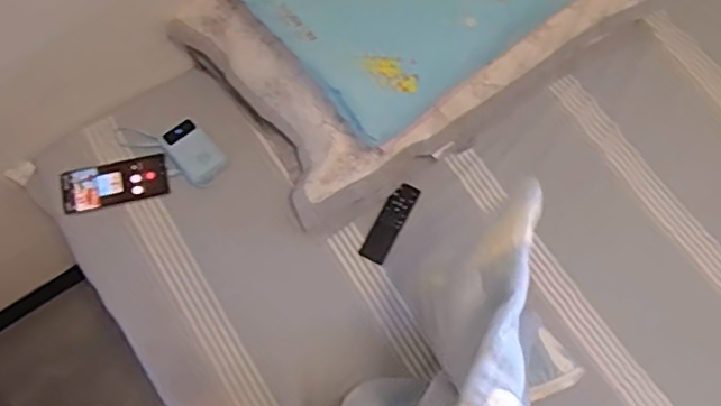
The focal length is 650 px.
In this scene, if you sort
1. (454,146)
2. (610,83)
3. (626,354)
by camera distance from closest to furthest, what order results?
(626,354) → (454,146) → (610,83)

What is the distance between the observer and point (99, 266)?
96.4 centimetres

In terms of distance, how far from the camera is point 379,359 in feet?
2.912

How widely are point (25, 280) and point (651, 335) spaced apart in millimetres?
1130

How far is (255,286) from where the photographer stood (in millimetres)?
966

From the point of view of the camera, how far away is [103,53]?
3.025 feet

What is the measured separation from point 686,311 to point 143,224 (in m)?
0.862

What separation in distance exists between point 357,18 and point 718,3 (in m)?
0.720

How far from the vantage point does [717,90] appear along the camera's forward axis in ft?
3.720

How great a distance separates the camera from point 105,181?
99.0cm

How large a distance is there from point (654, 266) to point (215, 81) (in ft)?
2.544

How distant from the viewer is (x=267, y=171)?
3.346 feet

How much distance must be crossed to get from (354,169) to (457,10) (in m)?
0.262

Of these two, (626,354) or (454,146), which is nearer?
(626,354)

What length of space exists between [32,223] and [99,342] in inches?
9.65

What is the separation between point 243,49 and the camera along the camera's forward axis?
944 mm

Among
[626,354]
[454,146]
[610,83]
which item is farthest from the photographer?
[610,83]

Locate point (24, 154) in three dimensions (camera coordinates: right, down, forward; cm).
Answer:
(-51.3, -7.4, 98.8)

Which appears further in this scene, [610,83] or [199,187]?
[610,83]

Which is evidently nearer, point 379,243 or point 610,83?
point 379,243

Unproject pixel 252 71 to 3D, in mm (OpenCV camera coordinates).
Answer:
(-161, -196, 964)

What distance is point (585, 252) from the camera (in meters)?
1.073

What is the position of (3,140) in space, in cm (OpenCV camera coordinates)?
(-51.7, -9.0, 93.9)
